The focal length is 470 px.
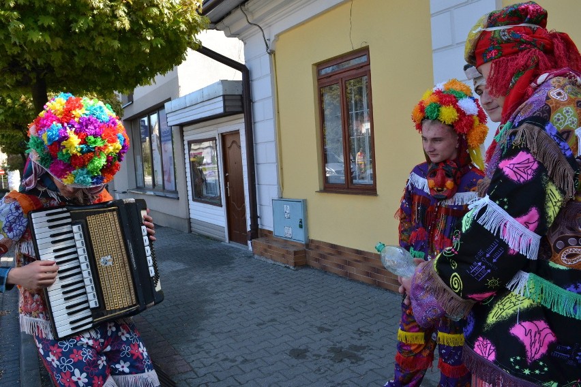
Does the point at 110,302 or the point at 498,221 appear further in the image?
the point at 110,302

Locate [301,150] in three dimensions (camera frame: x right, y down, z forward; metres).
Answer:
(0.16, -0.62, 6.94)

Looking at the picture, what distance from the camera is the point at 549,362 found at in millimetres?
1405

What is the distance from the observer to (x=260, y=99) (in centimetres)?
772

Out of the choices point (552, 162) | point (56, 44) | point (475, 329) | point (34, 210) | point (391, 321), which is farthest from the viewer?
point (391, 321)

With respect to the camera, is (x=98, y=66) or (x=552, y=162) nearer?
(x=552, y=162)

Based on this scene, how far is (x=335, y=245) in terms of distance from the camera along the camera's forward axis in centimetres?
639

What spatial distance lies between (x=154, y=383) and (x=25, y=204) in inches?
46.6

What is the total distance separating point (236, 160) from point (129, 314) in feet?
20.9

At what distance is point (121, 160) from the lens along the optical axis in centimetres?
266

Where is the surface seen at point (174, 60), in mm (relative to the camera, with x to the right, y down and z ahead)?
(-1177, -1350, 4809)

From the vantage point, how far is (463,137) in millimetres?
2719

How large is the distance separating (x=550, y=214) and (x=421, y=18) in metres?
4.03

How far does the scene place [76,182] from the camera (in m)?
2.40

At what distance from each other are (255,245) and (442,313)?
6.38 m

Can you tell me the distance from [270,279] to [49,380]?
315 centimetres

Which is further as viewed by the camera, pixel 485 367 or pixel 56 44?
pixel 56 44

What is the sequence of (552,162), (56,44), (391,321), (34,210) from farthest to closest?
(391,321) > (56,44) > (34,210) > (552,162)

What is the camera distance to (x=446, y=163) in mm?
2656

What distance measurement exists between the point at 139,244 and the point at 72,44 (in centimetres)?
216

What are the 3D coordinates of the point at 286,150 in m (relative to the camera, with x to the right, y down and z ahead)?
(-0.07, -0.67, 7.30)

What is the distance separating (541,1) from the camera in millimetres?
3779

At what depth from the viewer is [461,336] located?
2469mm
